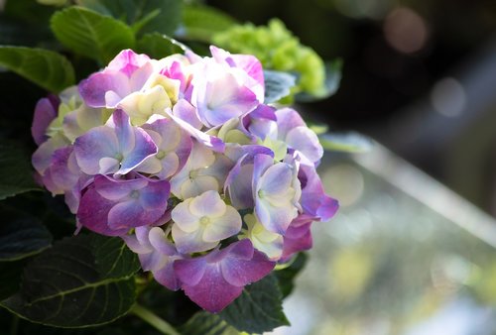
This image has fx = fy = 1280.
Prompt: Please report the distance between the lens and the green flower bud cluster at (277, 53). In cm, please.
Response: 74.7

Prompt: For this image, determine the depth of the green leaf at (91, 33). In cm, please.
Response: 68.0

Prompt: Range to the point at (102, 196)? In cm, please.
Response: 57.4

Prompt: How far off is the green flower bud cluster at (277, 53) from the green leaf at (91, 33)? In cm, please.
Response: 12.0

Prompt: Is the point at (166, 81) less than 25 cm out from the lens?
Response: no

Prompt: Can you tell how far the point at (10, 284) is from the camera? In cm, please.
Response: 66.5

